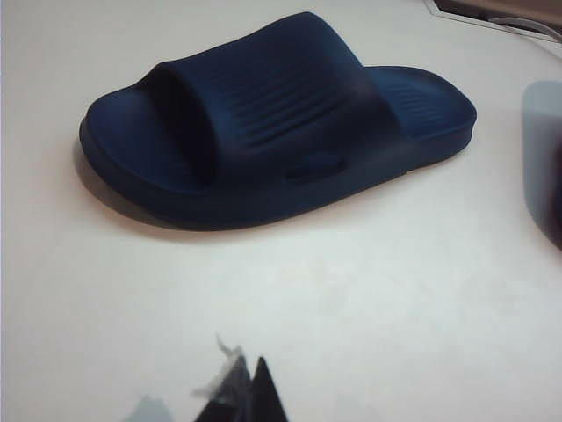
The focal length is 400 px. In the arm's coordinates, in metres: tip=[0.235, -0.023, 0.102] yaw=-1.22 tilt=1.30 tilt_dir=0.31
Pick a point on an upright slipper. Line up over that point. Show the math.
Upright slipper: pixel (273, 123)
Where the gripper would land: below the picture
Error right in the picture: about 0.002 m
Error up in the picture: about 0.134 m
Picture right, in the arm's axes = (cos(yaw), sin(yaw)) = (cos(-1.22), sin(-1.22)) = (0.344, -0.939)
Picture up, in the arm's axes = (-sin(yaw), cos(yaw)) = (0.939, 0.344)
Move = error right * picture right + error up * picture up = 0.002 * (0.344, -0.939) + 0.134 * (0.939, 0.344) = (0.127, 0.044) m
Goal = tip + move = (0.235, -0.023) + (0.127, 0.044) = (0.362, 0.021) m
Distance to move = sqrt(0.127^2 + 0.044^2) = 0.134 m
Already lined up (within 0.02 m)? 0.134 >= 0.02, so no
